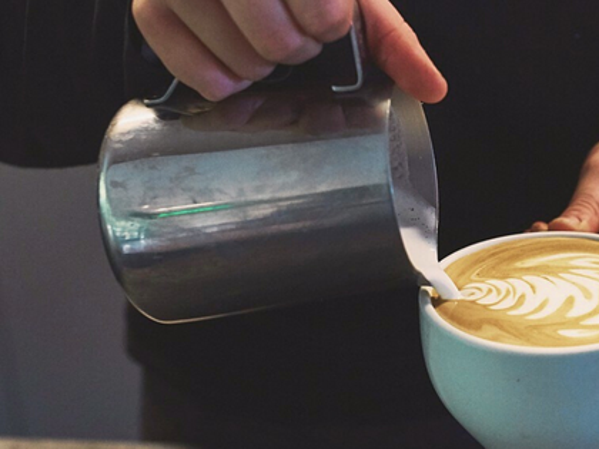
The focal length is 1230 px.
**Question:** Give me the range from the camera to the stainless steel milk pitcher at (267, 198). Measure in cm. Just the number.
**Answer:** 45.5

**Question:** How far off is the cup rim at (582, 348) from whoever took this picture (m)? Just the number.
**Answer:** 0.417

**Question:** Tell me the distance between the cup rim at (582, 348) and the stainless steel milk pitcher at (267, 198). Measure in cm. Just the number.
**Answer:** 12.9

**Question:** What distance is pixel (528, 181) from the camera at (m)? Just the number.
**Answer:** 0.673

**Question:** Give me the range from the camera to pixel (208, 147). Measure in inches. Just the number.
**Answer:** 18.2

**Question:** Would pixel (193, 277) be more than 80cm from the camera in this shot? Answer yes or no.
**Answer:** no

